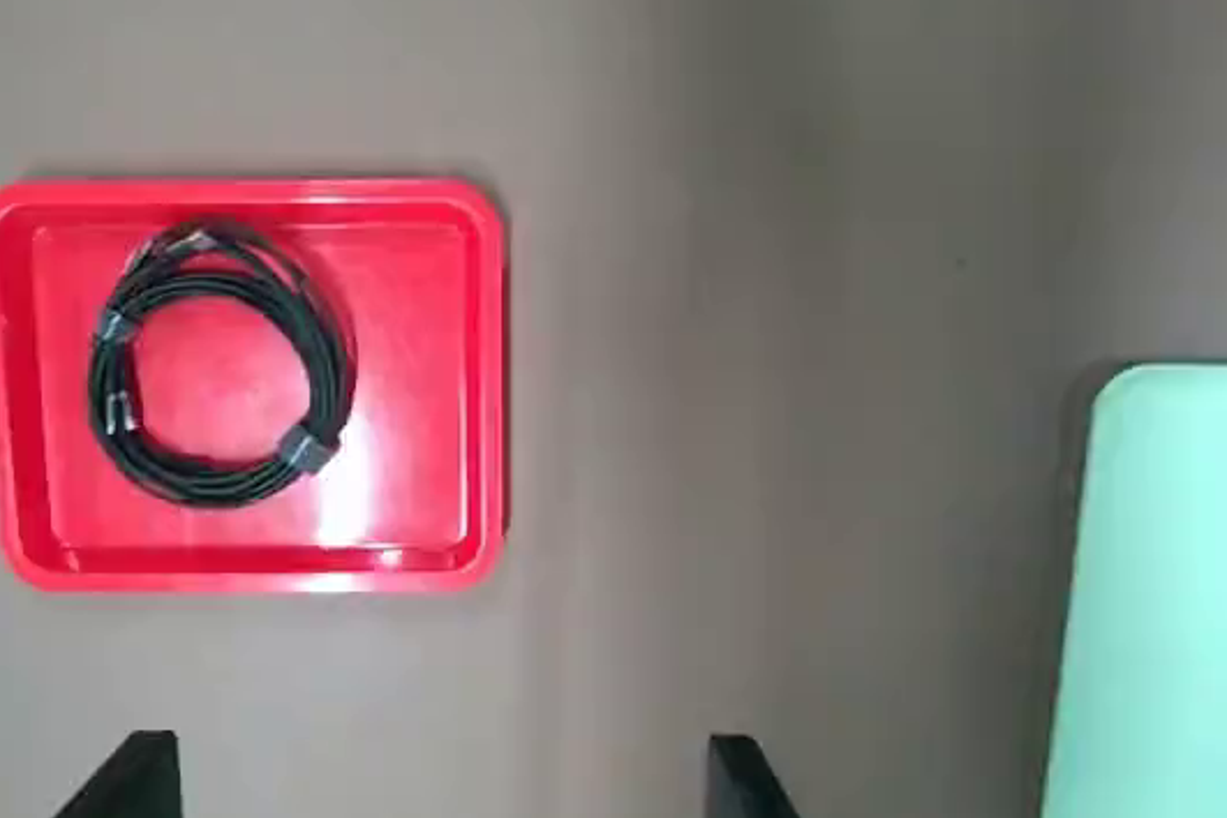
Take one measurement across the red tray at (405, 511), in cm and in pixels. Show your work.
Physical span ≈ 26.6 cm
Edges: (239, 181), (239, 590)
Apparent span = 590 - 181 = 409 px
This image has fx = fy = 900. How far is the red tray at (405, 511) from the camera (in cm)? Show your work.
Distance from the camera = focal length * physical span / apparent span = 900 * 26.6 / 409 = 58.5 cm
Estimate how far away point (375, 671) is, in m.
0.633
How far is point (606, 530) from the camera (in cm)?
61.8
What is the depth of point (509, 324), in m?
0.597
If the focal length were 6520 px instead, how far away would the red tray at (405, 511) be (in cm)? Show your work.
Distance from the camera = focal length * physical span / apparent span = 6520 * 26.6 / 409 = 424.0 cm
